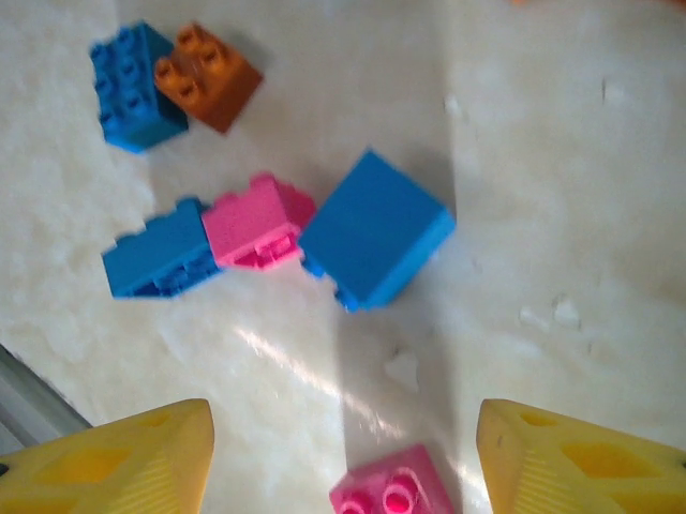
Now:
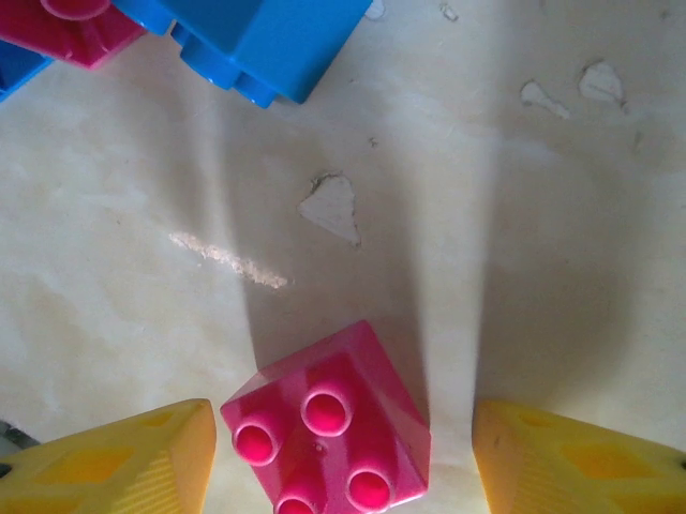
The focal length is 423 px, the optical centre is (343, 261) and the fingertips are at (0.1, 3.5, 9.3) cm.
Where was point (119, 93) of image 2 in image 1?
[277, 286]
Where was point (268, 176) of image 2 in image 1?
[364, 344]
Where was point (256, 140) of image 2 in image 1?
[358, 322]
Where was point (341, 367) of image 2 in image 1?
[407, 474]
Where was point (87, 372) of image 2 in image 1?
[231, 460]
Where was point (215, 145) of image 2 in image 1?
[332, 321]
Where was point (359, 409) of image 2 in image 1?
[417, 502]
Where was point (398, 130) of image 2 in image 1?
[447, 327]
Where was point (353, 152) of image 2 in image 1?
[418, 337]
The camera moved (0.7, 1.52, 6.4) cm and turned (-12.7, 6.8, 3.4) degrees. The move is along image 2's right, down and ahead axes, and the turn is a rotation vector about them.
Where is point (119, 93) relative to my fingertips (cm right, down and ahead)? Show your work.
Match in image 1: (277, 286)
Lens distortion: small
With the camera's turn undone = (277, 286) rotated by (12.7, -6.8, -3.4) degrees = (222, 197)
Shift in y = 197 - 93 = 104 px
Pixels from centre = 197 - 261 = -64 px
Depth = (focal length * move down - pixels from centre * move ahead) / shift = (423 * 1.52 - (-64) * 6.4) / 104 = (642.96 - (-409.6)) / 104 = 1052.56 / 104 = 10.1 cm
Right of the camera = (x - centre x) * depth / focal length = (119 - 343) * 10.1 / 423 = -5.3 cm
Down from the camera = (y - centre y) * depth / focal length = (93 - 261) * 10.1 / 423 = -4.0 cm
Offset = (right, down, depth) - fingertips = (-5.3, -4.0, 10.1) - (0.1, 3.5, 9.3) = (-5.4, -7.5, 0.8) cm
Between the fingers? no
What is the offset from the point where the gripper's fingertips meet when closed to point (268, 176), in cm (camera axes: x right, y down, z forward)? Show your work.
Match in image 1: (364, 344)
Lens distortion: small
With the camera's turn undone = (364, 344) rotated by (12.7, -6.8, -3.4) degrees = (316, 249)
Shift in y = 249 - 176 = 73 px
Pixels from centre = 249 - 261 = -12 px
Depth = (focal length * move down - pixels from centre * move ahead) / shift = (423 * 1.52 - (-12) * 6.4) / 73 = (642.96 - (-76.8)) / 73 = 719.76 / 73 = 9.9 cm
Right of the camera = (x - centre x) * depth / focal length = (268 - 343) * 9.9 / 423 = -1.8 cm
Down from the camera = (y - centre y) * depth / focal length = (176 - 261) * 9.9 / 423 = -2.0 cm
Offset = (right, down, depth) - fingertips = (-1.8, -2.0, 9.9) - (0.1, 3.5, 9.3) = (-1.9, -5.5, 0.6) cm
Between the fingers? no
